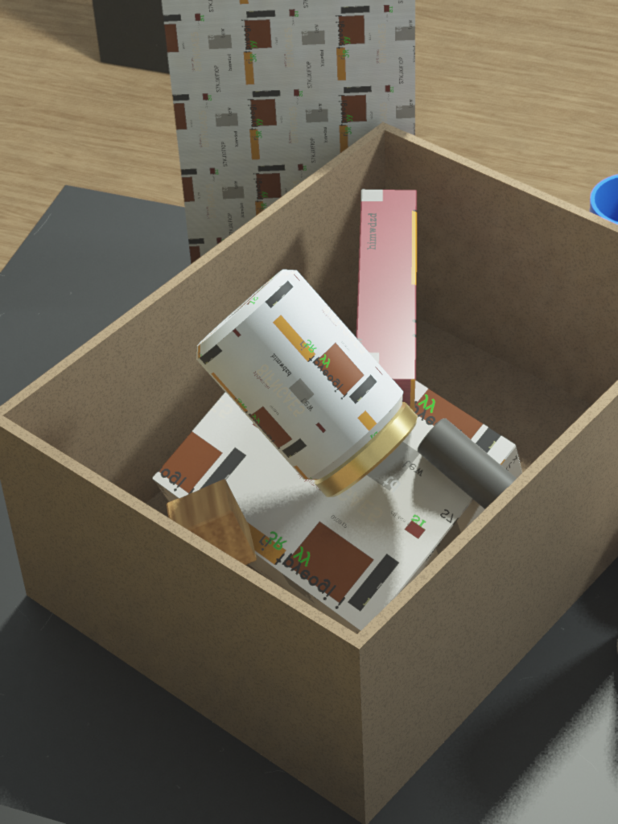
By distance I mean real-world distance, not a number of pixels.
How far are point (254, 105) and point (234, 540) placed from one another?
0.36m

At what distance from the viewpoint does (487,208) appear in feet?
4.33

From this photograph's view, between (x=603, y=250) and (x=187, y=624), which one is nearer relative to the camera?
(x=187, y=624)

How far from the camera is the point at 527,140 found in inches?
116.12

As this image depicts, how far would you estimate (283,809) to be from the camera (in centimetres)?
112.0

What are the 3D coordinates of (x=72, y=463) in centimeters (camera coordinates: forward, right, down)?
(110.5, -14.3, 3.2)

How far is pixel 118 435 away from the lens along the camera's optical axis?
1246mm

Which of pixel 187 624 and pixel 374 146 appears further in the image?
pixel 374 146

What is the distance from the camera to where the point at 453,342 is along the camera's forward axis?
142.2 centimetres

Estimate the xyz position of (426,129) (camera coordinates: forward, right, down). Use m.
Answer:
(2.983, 0.192, -0.463)

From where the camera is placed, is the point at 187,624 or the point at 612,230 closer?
the point at 187,624

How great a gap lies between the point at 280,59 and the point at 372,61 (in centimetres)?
6.6

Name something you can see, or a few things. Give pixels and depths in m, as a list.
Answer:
- jar (307, 384): 1.099 m
- box (389, 284): 1.231 m

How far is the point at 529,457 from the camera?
1327 millimetres

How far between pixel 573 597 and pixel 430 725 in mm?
160

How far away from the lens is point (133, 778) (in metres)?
1.14

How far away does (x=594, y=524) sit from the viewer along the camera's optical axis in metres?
1.19

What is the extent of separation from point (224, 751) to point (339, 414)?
23.1cm
